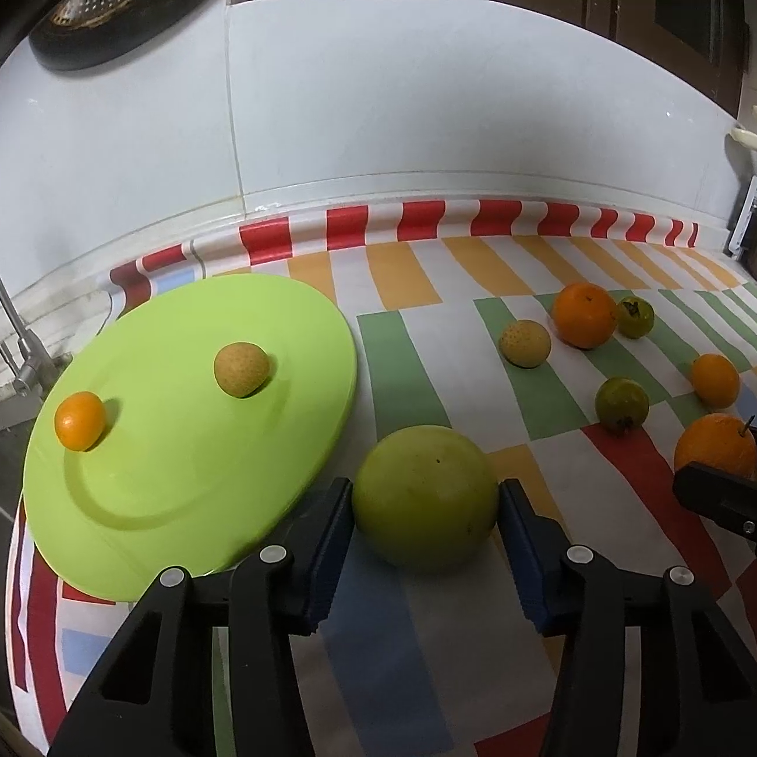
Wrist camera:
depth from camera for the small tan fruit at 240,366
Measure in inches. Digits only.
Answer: 6.1
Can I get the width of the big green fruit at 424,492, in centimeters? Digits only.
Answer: 4.4
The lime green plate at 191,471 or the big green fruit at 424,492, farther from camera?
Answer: lime green plate
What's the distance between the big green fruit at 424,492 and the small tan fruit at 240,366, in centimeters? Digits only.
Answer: 11.3
